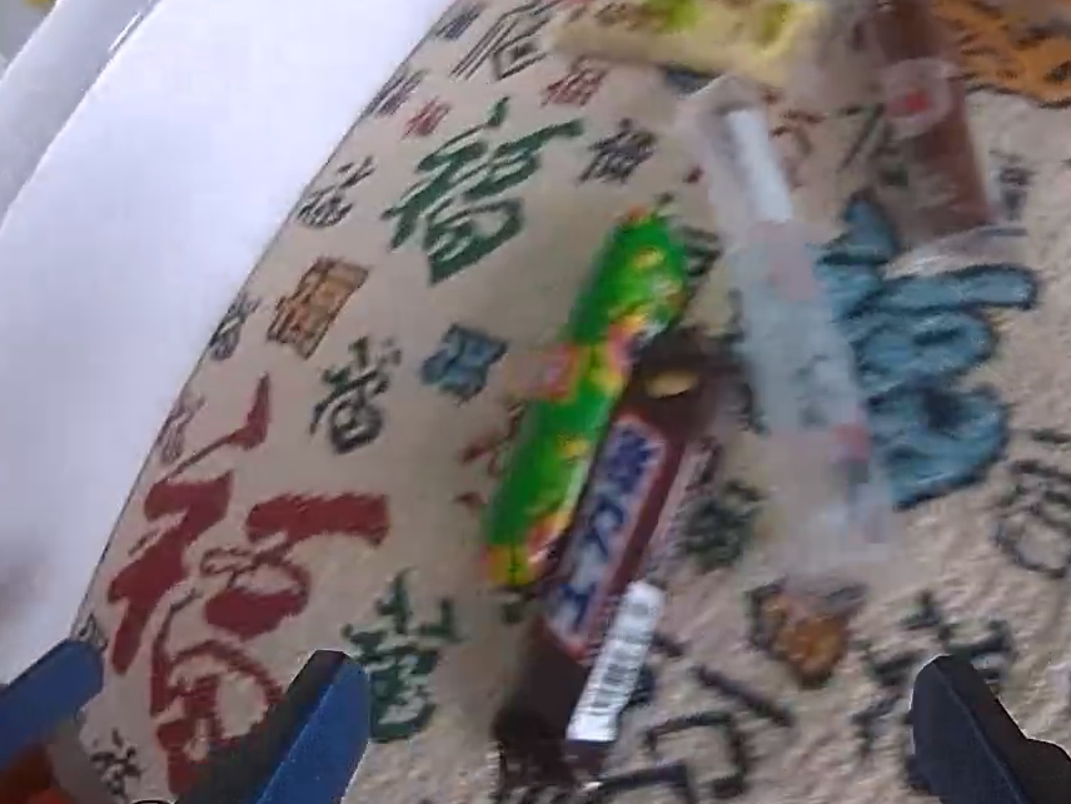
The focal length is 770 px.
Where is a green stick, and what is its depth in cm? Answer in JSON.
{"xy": [589, 397], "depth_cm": 16.7}
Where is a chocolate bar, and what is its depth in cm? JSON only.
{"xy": [614, 554], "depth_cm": 15.3}
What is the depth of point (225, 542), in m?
0.222
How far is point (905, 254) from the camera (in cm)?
17.5
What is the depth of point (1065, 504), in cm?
14.1
